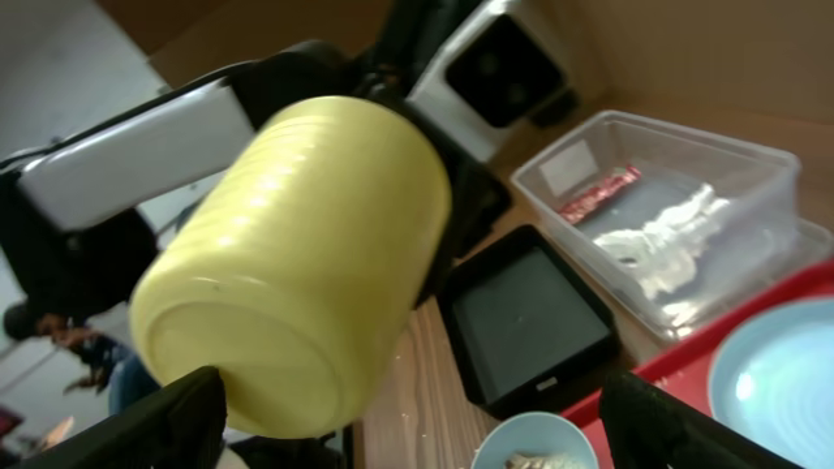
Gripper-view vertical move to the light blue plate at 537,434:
Down
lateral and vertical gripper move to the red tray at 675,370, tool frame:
0.248 m to the right and 0.213 m down
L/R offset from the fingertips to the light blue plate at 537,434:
0.118 m to the right
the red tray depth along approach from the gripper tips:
0.239 m
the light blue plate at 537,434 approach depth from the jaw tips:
0.217 m
